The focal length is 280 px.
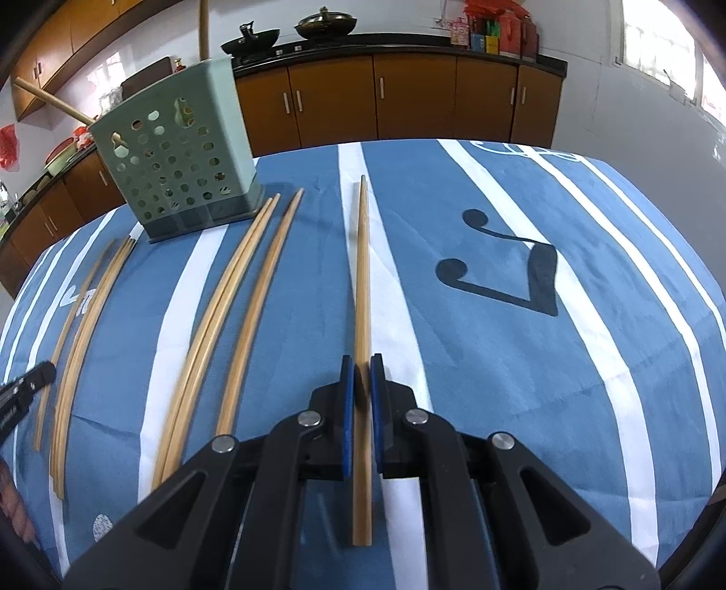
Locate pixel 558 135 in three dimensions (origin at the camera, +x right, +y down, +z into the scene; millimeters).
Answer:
(1261, -1029, 1223)

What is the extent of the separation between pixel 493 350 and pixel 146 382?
0.206 metres

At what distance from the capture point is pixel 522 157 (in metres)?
0.302

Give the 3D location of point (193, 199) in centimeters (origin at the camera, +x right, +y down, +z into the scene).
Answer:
(-14.9, -8.5, 20.4)

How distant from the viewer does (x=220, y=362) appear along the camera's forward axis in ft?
0.458

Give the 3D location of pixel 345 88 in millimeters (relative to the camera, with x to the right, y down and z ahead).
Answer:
(-74, -955, 1022)

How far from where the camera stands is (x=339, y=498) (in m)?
0.094

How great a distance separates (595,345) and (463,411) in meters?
0.101

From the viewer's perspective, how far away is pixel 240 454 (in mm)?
64

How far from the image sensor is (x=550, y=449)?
0.095 metres

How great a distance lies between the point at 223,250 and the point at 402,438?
0.195 m

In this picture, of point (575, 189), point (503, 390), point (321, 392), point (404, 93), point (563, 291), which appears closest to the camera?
point (321, 392)

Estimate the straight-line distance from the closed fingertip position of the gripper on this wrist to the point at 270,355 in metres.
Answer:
0.052

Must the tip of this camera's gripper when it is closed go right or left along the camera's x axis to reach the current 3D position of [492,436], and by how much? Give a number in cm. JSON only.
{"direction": "right", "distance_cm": 3.7}

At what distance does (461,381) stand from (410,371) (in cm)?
2.6

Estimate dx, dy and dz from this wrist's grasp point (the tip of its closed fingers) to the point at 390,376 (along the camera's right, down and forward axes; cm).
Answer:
(1.3, 0.2, 0.0)

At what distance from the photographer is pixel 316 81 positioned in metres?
0.973

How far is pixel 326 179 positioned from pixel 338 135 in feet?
3.831

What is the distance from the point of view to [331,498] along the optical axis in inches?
3.70

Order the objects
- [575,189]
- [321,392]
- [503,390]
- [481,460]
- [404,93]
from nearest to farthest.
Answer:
1. [481,460]
2. [321,392]
3. [503,390]
4. [575,189]
5. [404,93]

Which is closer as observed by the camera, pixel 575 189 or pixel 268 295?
pixel 268 295

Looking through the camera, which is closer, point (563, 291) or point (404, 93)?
point (563, 291)

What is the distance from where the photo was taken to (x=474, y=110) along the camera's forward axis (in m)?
1.161

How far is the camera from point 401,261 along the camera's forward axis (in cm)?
18.0

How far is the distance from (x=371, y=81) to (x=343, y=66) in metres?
0.154

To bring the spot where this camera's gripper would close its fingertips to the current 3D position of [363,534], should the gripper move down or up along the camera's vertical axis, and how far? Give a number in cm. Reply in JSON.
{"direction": "down", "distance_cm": 5.8}

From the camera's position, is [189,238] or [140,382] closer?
[140,382]
